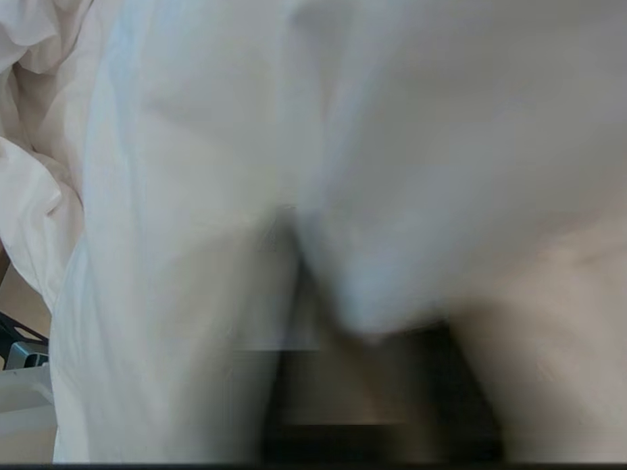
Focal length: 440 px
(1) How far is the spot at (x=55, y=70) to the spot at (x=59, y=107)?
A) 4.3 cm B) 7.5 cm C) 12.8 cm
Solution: A
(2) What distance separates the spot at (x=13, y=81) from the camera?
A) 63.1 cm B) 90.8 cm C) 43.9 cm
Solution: C
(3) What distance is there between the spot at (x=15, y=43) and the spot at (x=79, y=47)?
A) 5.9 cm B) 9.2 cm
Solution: A
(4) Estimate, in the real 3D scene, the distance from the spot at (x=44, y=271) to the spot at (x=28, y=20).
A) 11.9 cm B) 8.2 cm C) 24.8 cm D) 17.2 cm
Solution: C
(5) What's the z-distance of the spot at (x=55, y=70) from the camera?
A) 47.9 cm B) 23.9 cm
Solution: A
